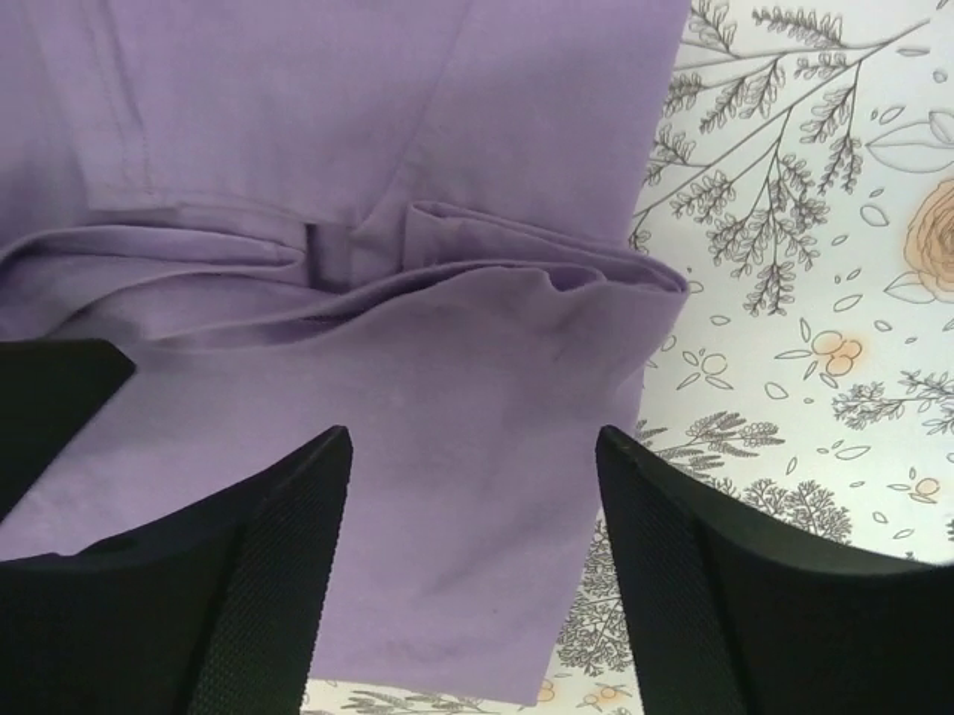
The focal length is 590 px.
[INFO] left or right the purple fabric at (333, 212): Left.
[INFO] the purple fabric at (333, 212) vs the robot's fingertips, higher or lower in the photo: Higher.
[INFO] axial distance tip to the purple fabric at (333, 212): 6.8 cm.
